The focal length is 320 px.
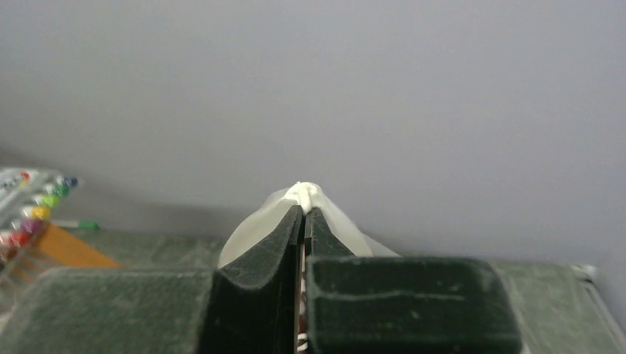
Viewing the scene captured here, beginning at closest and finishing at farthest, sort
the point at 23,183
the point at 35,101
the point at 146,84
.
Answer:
the point at 23,183 → the point at 146,84 → the point at 35,101

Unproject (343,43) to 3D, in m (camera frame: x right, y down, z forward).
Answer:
(0.029, -0.151, 0.367)

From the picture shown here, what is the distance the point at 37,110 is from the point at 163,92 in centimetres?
20.6

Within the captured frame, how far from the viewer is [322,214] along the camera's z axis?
0.131 metres

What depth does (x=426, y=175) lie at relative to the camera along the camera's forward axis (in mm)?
483

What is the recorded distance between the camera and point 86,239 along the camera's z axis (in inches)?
23.61

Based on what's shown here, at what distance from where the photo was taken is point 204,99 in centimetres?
42.8

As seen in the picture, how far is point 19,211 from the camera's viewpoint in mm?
250

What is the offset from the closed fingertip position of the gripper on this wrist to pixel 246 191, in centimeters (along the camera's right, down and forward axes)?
(-11.5, 0.8, 38.9)

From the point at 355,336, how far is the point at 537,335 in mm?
617

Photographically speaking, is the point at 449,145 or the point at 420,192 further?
the point at 420,192

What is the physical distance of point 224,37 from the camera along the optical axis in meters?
0.372

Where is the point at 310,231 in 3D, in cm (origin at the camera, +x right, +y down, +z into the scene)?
(-0.3, 1.9, 10.8)

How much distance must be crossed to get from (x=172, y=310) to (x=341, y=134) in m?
0.426

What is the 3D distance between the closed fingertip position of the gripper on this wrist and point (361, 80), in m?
0.285

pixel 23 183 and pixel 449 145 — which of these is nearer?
pixel 23 183

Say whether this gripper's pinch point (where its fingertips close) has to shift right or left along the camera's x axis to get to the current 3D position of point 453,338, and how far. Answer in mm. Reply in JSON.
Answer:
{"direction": "right", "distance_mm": 18}

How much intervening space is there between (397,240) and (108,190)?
52.7 centimetres

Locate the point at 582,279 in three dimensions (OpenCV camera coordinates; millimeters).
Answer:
(479, 190, 575)

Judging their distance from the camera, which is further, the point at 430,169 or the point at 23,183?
the point at 430,169

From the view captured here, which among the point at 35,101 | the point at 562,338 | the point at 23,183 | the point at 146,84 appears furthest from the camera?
the point at 562,338

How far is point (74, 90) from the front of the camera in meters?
0.434

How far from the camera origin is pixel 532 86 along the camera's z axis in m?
0.380

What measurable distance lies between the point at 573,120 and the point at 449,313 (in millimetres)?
495

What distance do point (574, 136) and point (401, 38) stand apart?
273 mm

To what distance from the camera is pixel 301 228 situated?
4.59 inches

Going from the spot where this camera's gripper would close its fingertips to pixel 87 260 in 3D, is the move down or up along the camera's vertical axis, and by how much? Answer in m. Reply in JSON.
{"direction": "down", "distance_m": 0.043}
